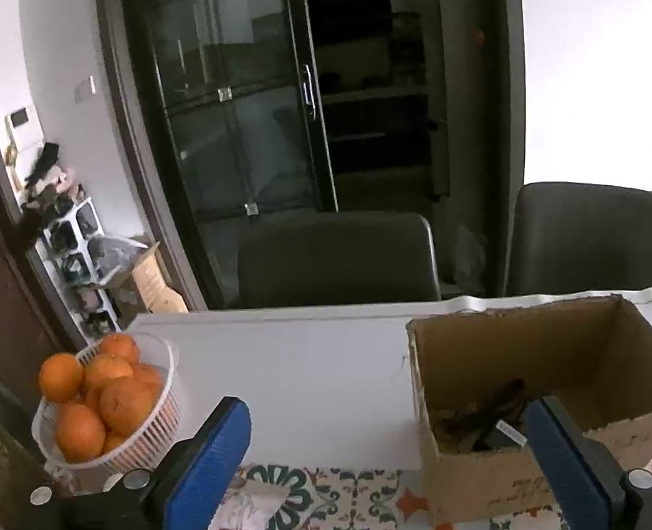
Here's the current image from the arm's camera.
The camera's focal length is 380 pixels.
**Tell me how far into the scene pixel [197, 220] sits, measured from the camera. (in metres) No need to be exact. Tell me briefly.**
Depth: 1.7 meters.

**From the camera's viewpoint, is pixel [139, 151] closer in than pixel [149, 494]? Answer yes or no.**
No

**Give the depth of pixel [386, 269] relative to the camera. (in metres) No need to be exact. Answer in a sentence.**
I'd say 0.6 meters.

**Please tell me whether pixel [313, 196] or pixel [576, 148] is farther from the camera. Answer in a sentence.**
Pixel [313, 196] is more distant.

